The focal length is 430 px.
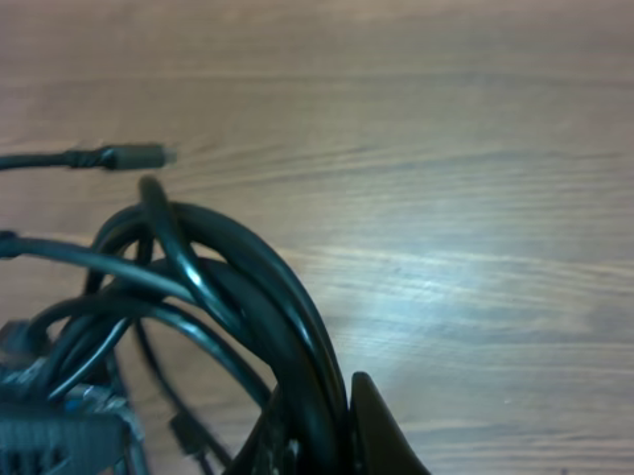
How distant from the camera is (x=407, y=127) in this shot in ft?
1.589

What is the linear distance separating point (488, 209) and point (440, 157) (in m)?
0.077

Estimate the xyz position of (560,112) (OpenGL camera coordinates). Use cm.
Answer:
(27.1, 13.9, -45.7)

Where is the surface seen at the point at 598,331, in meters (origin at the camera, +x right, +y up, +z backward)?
(0.275, -0.092, -0.399)

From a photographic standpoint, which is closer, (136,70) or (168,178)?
(168,178)

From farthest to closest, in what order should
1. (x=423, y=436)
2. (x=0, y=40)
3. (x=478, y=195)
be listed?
(x=0, y=40) → (x=478, y=195) → (x=423, y=436)

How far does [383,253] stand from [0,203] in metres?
0.479

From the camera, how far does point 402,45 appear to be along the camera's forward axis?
20.14 inches

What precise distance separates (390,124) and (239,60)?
0.212 m

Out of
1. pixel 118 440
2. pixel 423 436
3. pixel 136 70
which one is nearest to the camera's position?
pixel 118 440

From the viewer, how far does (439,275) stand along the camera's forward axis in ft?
1.440

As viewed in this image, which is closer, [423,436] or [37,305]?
[423,436]

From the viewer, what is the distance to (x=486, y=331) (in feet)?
1.369

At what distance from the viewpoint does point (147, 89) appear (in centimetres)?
55.9

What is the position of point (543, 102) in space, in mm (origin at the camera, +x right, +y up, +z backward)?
(255, 152, -464)

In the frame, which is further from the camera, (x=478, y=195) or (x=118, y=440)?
(x=478, y=195)

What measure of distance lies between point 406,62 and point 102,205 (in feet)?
1.319

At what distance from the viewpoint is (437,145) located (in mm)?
473

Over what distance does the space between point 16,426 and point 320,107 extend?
0.448m

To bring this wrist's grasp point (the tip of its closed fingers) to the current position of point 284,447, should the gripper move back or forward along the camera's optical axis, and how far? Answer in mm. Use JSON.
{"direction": "back", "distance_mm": 33}

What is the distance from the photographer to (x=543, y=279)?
420mm

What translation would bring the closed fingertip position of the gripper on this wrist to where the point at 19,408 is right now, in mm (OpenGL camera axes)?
(-89, -14, -30)

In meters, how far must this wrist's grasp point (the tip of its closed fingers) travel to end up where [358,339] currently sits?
0.352

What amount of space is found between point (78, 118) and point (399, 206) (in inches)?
16.79

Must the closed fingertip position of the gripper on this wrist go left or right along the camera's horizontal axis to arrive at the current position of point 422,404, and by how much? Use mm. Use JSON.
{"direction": "right", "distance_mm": 97}

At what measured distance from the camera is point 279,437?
6.4 centimetres

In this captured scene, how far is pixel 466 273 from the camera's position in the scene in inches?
17.10
